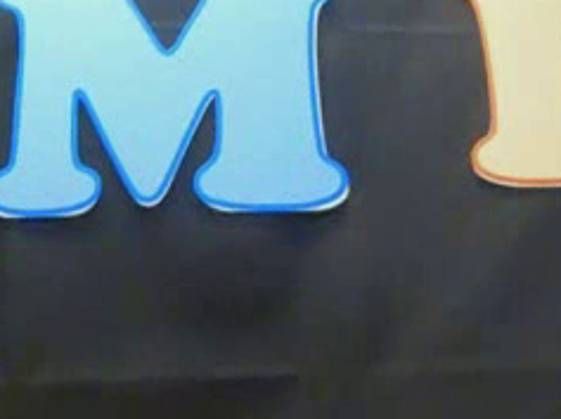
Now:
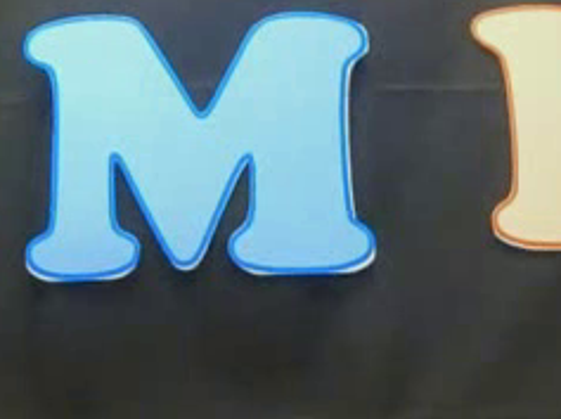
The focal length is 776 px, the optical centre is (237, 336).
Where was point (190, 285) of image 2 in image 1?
[154, 222]
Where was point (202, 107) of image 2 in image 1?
[168, 45]
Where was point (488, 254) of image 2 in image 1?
[469, 193]
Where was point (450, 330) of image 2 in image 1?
[431, 273]
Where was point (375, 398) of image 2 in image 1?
[352, 346]
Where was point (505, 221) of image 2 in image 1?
[485, 158]
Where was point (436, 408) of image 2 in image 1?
[420, 357]
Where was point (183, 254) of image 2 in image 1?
[146, 189]
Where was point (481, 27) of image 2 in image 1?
out of view
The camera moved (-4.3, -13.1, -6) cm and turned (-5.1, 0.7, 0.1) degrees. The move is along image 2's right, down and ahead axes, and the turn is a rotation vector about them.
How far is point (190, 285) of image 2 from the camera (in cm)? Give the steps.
Match in image 1: (154, 222)
Lens distortion: too large to triangulate
Depth by eye ≈ 78.5 cm
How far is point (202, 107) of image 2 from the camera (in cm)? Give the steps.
Match in image 1: (168, 45)
Lens distortion: too large to triangulate
Depth by eye ≈ 76.3 cm
